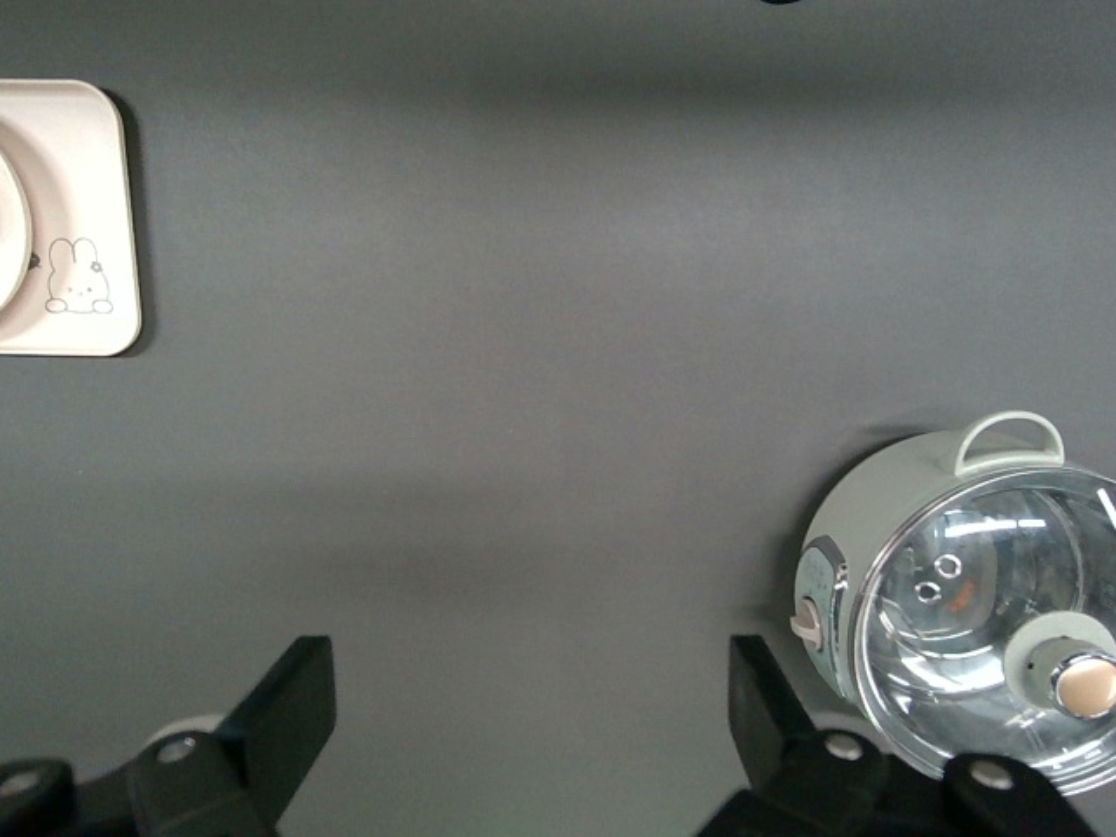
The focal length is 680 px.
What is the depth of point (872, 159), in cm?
53.0
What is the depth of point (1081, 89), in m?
0.515
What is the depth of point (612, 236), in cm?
54.9
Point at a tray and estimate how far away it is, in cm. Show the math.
Location: (72, 210)
Endpoints: (71, 81), (71, 356)
Size in the image = 356 - 81 = 275 px
Real size: about 22.4 cm
Depth = focal length * real size / size in the image = 680 * 22.4 / 275 = 55.4 cm
